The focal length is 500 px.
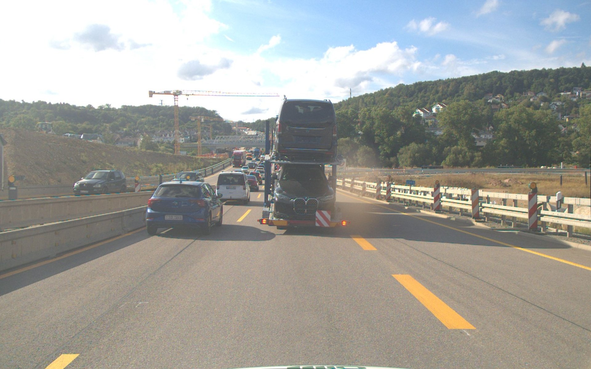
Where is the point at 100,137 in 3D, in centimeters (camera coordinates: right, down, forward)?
(-3148, -662, 7820)

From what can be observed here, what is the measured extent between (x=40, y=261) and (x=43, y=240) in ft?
2.03

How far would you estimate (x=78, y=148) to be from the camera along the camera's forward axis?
55.9m

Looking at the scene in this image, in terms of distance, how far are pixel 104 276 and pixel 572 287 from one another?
23.6 ft

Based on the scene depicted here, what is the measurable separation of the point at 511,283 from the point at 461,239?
600 centimetres

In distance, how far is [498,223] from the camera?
1817cm

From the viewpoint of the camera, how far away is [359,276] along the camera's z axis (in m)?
8.05

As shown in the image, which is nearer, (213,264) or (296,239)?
(213,264)

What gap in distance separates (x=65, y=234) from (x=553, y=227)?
15.2 metres

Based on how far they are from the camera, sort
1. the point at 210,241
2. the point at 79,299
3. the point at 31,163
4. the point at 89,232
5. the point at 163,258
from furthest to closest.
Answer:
the point at 31,163, the point at 210,241, the point at 89,232, the point at 163,258, the point at 79,299

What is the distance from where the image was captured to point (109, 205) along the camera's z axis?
19801 mm

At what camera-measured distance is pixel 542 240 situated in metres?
13.6

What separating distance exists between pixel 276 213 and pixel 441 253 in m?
5.51

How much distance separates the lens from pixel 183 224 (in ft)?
42.3

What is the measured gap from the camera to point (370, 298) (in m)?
6.65

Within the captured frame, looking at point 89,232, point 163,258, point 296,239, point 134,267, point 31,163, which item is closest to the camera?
point 134,267

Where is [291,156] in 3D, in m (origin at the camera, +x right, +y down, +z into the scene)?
(-0.27, -0.77, 16.12)

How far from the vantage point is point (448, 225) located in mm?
17444

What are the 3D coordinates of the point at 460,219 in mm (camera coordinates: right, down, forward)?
(6399, 1436, 19788)

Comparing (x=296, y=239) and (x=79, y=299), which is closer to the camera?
(x=79, y=299)

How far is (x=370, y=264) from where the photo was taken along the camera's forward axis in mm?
9374

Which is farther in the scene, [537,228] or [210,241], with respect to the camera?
[537,228]

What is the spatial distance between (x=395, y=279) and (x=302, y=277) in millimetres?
1467
